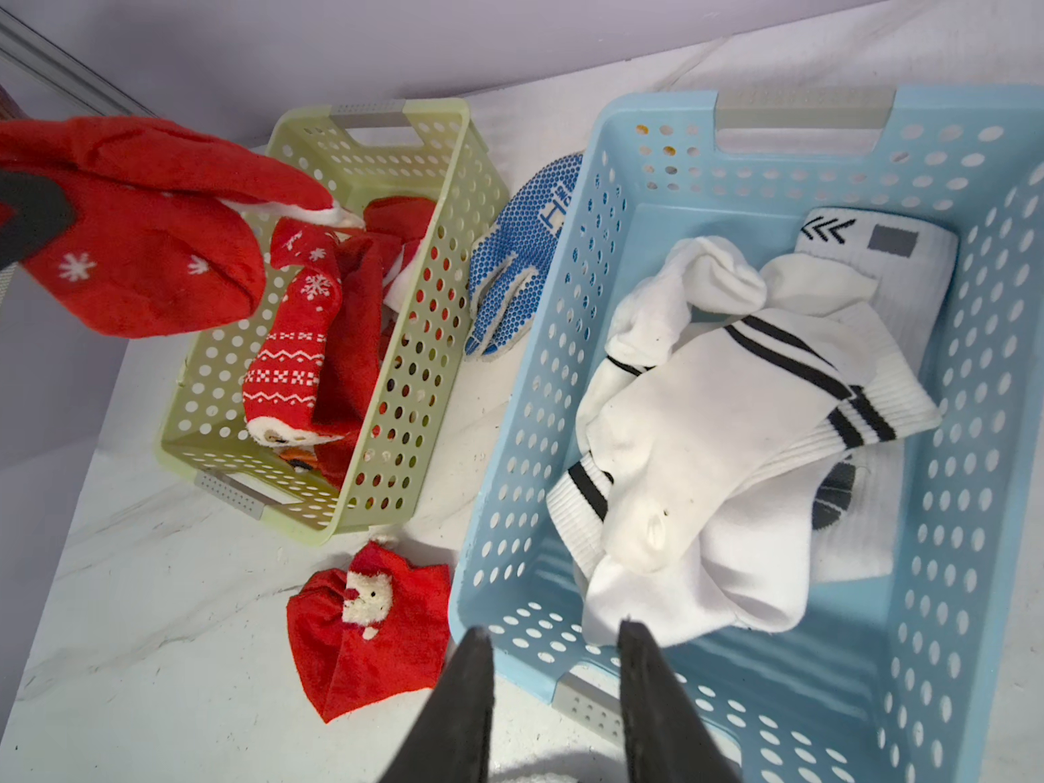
Sliding the white sock near (x=682, y=437) over to the blue dotted glove near (x=516, y=249) would move it in the image in this vertical direction: up.
Compared with the white sock near (x=682, y=437), the blue basket near (x=851, y=704) sits to the right in the photo.
For the blue basket near (x=851, y=704) to end up where the blue dotted glove near (x=516, y=249) is, the camera-frame move is 18.0 cm left, 25.4 cm up and 13.1 cm forward.
the depth move for the white sock near (x=682, y=437) to reach the blue dotted glove near (x=516, y=249), relative to the camera, is farther
